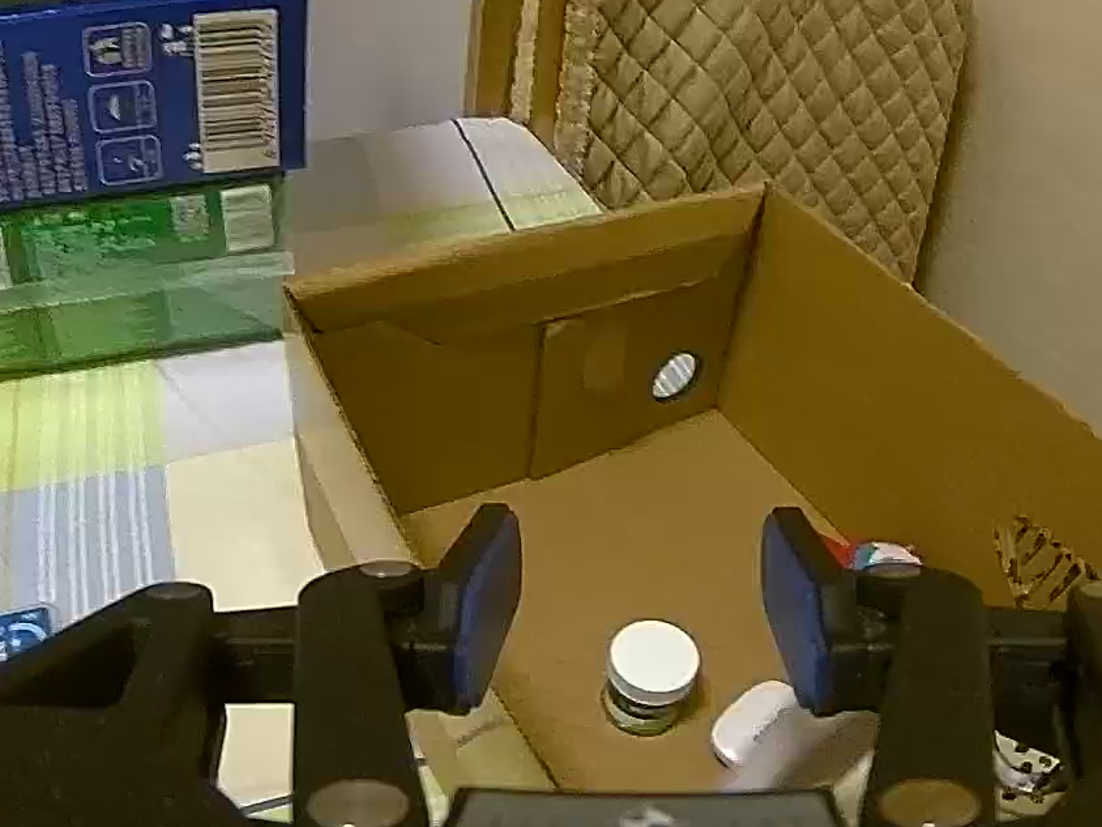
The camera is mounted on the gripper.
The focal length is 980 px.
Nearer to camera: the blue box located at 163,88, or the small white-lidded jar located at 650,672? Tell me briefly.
The small white-lidded jar.
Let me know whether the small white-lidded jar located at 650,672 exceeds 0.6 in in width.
yep
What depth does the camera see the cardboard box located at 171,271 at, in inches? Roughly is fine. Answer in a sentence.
I'd say 17 in.
